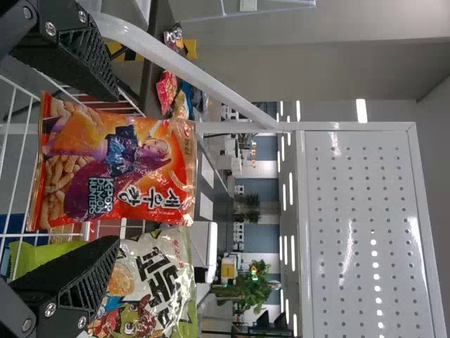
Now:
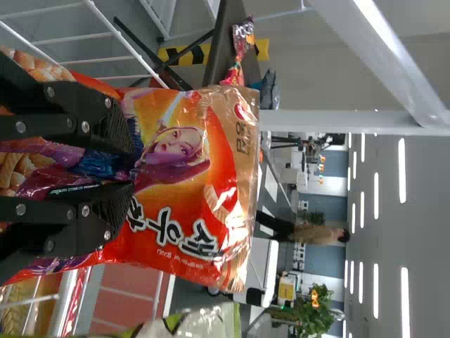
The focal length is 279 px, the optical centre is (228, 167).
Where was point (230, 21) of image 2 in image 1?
[160, 26]
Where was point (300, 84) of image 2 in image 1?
[227, 80]
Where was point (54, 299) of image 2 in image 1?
[80, 235]
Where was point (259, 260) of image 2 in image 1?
[201, 242]
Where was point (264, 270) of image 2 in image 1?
[206, 250]
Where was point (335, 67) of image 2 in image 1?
[255, 66]
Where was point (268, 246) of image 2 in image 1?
[208, 227]
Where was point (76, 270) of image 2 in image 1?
[89, 220]
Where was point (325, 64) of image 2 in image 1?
[246, 63]
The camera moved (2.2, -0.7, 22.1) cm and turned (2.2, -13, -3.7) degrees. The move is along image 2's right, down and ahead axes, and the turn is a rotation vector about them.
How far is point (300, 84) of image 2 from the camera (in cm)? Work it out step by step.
In image 1: (227, 80)
Lens distortion: small
Corrected for the turn = (227, 80) rotated by (-2.2, 13, 3.7) degrees = (296, 92)
Disparity in y = 92 - 84 = 8 px, too small to triangulate
Estimated depth ≈ 201.7 cm
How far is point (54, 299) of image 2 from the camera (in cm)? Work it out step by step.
In image 1: (80, 235)
Lens distortion: small
Corrected for the turn = (80, 235) rotated by (-2.2, 13, 3.7) degrees = (149, 233)
Disparity in x = 149 - 54 = 95 px
Pixels from centre = 149 - 228 = -79 px
Depth = (focal length · move right - pixels from centre · move ahead) / disparity = (279 · 2.2 - (-79) · 22.1) / 95 = (613.8 - (-1745.9)) / 95 = 2359.7 / 95 = 24.8 cm
